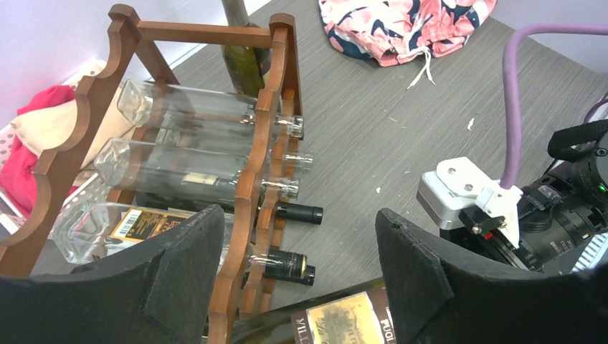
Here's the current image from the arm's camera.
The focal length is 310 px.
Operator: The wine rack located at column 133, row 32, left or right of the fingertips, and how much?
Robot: Approximately 21.7 centimetres left.
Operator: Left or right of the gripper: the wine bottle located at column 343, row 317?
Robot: That's right.
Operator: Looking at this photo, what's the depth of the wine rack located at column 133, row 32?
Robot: Estimated at 39.5 centimetres.
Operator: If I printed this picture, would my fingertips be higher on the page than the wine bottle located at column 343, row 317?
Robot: Yes.
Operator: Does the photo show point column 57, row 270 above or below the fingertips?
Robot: Point column 57, row 270 appears below the fingertips in the photo.
